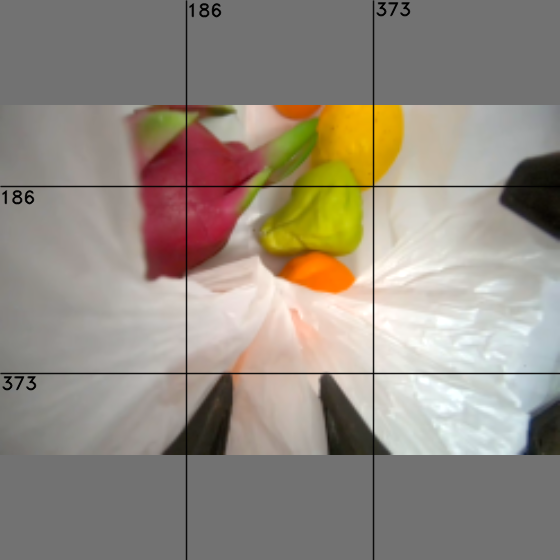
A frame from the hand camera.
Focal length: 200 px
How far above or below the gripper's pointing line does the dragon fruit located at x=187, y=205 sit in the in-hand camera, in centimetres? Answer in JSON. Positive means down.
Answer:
{"down_cm": -7.2}
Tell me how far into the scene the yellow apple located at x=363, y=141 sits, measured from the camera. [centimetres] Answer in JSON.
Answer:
{"answer_cm": 14.9}
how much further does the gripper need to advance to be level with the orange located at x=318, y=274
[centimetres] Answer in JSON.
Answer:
{"answer_cm": 6.4}
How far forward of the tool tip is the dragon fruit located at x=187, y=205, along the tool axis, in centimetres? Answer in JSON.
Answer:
{"answer_cm": 4.6}
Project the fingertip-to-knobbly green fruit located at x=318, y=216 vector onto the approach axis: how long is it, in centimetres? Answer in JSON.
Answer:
{"answer_cm": 7.8}
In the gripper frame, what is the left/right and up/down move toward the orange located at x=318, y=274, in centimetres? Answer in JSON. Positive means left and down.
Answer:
{"left_cm": -3.1, "down_cm": -2.5}
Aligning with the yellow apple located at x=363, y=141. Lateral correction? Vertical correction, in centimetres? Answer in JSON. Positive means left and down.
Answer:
{"left_cm": -6.8, "down_cm": -10.5}
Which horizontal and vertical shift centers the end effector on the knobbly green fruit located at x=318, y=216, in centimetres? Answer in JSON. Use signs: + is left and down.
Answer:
{"left_cm": -3.0, "down_cm": -6.0}
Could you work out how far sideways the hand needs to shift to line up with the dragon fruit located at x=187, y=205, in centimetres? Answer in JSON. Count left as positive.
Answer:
{"left_cm": 4.5}
